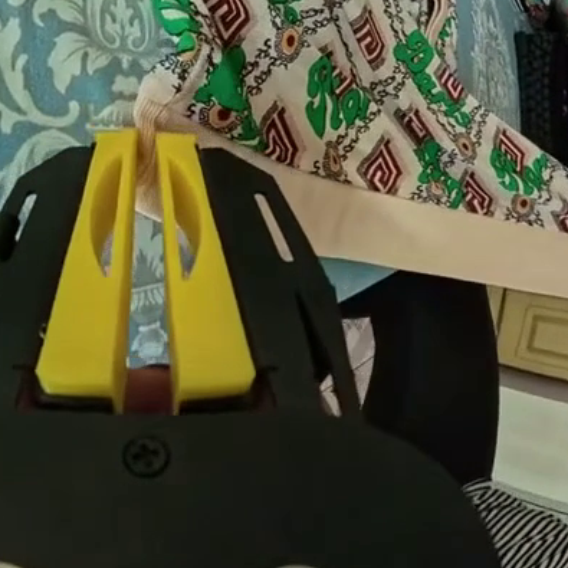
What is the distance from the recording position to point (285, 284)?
8.7 cm

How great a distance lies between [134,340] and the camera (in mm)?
210

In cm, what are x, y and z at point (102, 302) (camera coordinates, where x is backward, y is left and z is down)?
(-7.3, 3.4, 0.5)

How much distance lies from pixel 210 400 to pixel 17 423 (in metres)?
0.033

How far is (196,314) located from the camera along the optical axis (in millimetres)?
78

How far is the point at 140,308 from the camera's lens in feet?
0.672

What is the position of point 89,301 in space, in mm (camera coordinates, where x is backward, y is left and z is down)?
(-72, 36, 5)

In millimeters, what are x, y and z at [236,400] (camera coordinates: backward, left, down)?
(-74, 7, 21)

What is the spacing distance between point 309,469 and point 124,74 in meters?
0.180

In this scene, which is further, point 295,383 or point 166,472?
point 295,383

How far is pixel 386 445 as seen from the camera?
0.066 meters

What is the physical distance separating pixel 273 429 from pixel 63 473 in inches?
1.20

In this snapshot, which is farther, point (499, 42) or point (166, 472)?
point (499, 42)

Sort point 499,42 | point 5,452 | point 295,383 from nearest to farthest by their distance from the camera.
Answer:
point 5,452 → point 295,383 → point 499,42

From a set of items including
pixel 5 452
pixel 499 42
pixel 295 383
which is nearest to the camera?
pixel 5 452

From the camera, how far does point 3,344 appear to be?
0.200 ft

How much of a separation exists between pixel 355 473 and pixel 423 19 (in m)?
0.446

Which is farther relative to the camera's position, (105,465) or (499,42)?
(499,42)

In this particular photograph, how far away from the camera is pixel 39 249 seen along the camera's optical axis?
0.242 feet

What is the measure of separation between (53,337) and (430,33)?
0.457m

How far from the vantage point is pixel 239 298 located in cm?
8.3

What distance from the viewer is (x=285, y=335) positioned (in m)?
0.080

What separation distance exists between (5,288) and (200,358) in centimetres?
4.0
